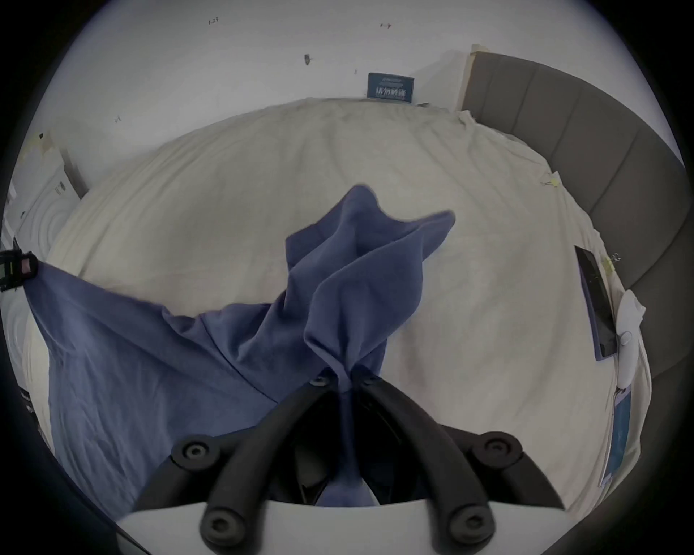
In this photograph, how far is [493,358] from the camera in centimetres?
11.9

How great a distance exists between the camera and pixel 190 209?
0.199 meters

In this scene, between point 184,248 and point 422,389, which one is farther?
point 184,248

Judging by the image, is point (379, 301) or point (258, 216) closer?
point (379, 301)

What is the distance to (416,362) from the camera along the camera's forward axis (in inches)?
4.80

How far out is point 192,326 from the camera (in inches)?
4.90

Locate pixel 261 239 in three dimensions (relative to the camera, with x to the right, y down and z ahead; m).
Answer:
(-0.076, -0.035, 0.171)

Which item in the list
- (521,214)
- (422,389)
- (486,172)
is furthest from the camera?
(486,172)

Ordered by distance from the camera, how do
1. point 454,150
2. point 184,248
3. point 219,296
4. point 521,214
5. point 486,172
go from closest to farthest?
point 219,296 < point 184,248 < point 521,214 < point 486,172 < point 454,150

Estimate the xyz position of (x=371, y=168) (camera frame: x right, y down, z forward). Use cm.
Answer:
(2.9, -13.6, 23.1)

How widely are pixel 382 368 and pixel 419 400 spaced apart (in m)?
0.033

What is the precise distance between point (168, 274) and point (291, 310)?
14.1 cm

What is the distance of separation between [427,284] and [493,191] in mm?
195

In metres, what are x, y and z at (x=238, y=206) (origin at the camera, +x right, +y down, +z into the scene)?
(-0.120, -0.079, 0.196)

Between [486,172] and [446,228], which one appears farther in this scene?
[486,172]

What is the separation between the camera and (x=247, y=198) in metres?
0.202

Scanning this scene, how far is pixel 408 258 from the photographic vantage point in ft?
0.464

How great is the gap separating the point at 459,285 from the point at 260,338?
0.497 ft

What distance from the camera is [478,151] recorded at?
283 mm

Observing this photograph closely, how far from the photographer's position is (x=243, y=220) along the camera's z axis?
18.4 centimetres

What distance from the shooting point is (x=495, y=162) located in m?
0.265

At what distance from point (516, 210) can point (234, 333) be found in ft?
1.087

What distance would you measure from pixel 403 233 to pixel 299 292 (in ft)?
0.322
